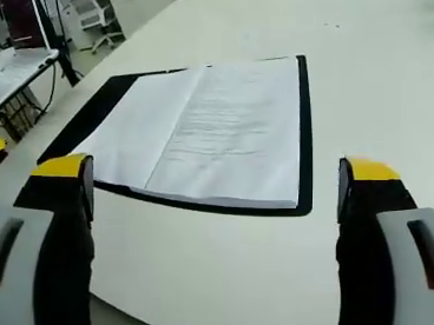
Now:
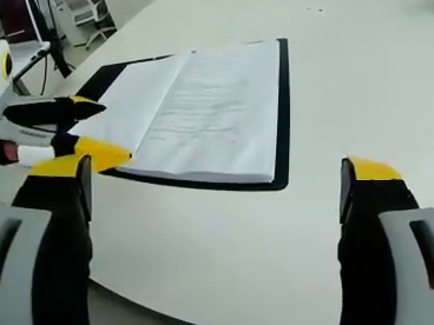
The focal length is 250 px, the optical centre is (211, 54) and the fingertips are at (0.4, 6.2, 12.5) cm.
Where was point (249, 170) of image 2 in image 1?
[275, 197]
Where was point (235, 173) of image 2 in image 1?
[260, 200]
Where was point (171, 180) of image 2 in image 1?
[191, 204]
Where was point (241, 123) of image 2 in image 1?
[264, 146]
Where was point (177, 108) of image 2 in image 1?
[195, 128]
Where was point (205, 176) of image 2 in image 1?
[228, 201]
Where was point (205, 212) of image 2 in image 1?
[229, 238]
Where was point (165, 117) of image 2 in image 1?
[182, 137]
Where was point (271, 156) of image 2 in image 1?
[295, 181]
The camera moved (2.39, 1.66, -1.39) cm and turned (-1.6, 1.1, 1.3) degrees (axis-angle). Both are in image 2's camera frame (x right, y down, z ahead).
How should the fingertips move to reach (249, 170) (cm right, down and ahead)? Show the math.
Same point in image 1: (275, 197)
Lens distortion: too large to triangulate
Depth by eye ≈ 24.2 cm
Right of the camera ≈ 4.0 cm
Down from the camera ≈ 12.4 cm
From the fingertips = (right, down, depth) − fingertips = (4.0, 12.4, 24.2) − (0.4, 6.2, 12.5) = (3.6, 6.2, 11.7) cm
Is that point where the fingertips would close? no
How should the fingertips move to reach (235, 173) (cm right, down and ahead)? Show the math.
Same point in image 1: (260, 200)
Lens distortion: too large to triangulate
Depth by eye ≈ 24.3 cm
Right of the camera ≈ 2.5 cm
Down from the camera ≈ 12.7 cm
From the fingertips = (right, down, depth) − fingertips = (2.5, 12.7, 24.3) − (0.4, 6.2, 12.5) = (2.1, 6.5, 11.8) cm
Is that point where the fingertips would close? no
